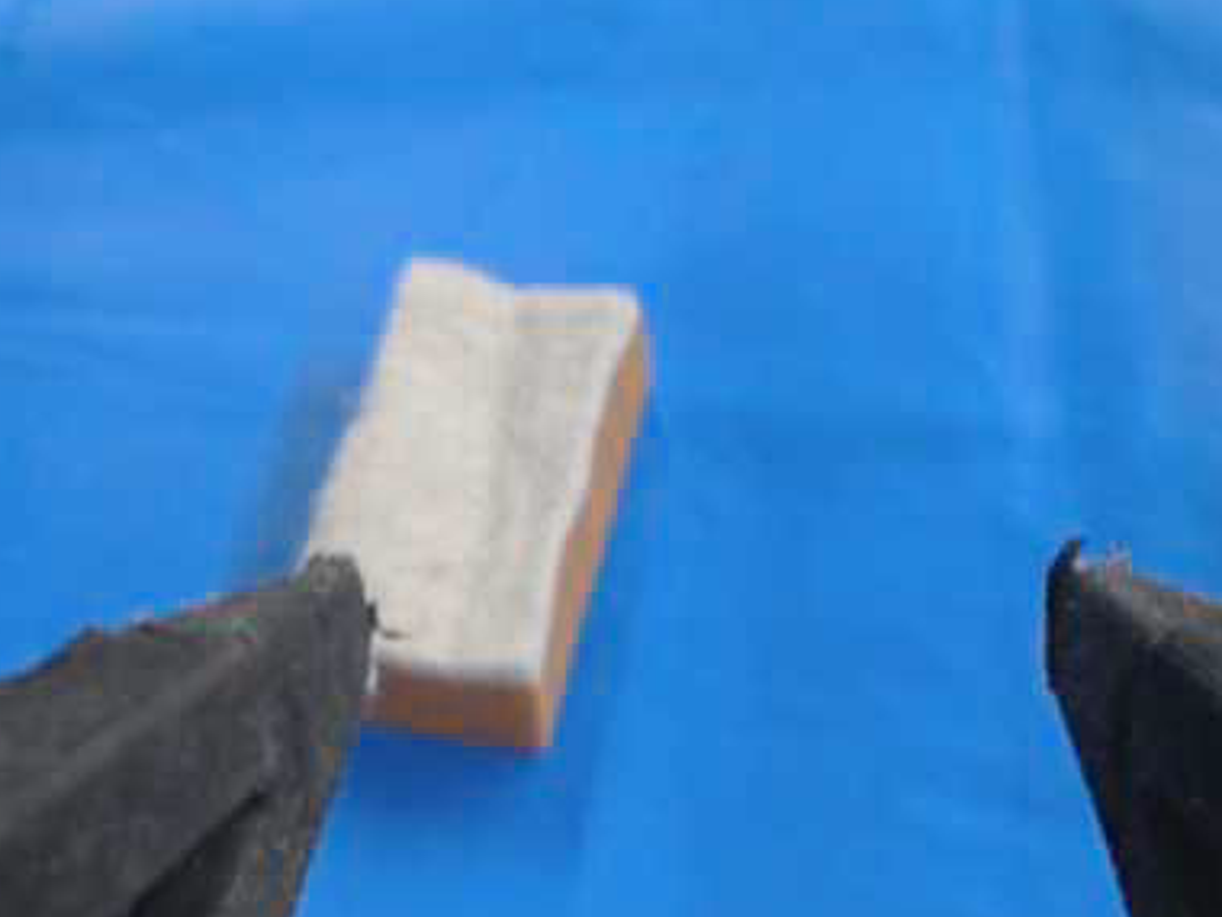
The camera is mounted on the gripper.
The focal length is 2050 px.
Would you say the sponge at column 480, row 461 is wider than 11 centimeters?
No.

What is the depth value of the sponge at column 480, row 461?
426 millimeters.

